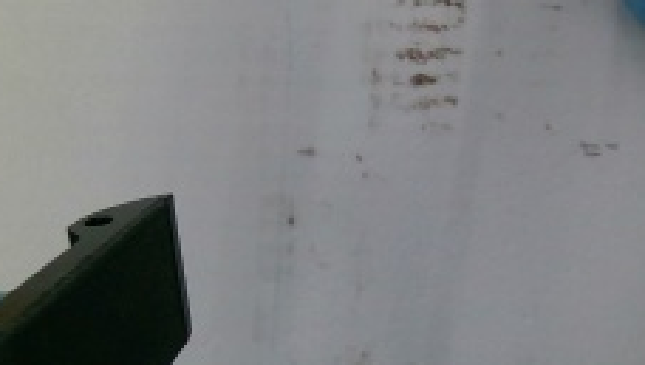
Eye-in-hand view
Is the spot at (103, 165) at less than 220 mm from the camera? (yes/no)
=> No
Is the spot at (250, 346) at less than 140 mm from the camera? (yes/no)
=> No
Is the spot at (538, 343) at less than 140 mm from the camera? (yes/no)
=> No
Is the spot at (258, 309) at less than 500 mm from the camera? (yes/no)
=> Yes
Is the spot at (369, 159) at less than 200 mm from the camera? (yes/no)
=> No
